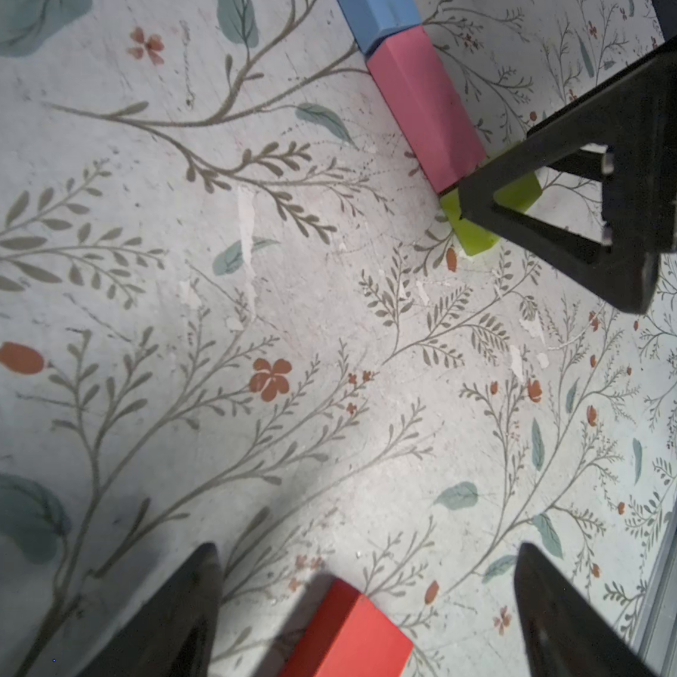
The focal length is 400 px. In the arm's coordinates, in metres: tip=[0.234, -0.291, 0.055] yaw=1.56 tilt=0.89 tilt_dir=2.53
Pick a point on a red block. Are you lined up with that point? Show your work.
Red block: pixel (346, 643)
Where the gripper would land if lowered straight down: (294, 532)
Error right in the picture: about 0.011 m
Error up in the picture: about -0.028 m
Picture right, in the arm's axes = (cos(yaw), sin(yaw)) = (cos(1.56), sin(1.56)) = (0.011, 1.000)
Picture up, in the arm's axes = (-sin(yaw), cos(yaw)) = (-1.000, 0.011)
Move = error right * picture right + error up * picture up = 0.011 * (0.011, 1.000) + (-0.028) * (-1.000, 0.011) = (0.028, 0.011) m
Target = tip + move = (0.234, -0.291) + (0.028, 0.011) = (0.262, -0.280) m
Length of the move = sqrt(0.028^2 + 0.011^2) = 0.030 m
Lined up (within 0.02 m)? 0.030 >= 0.02, so no
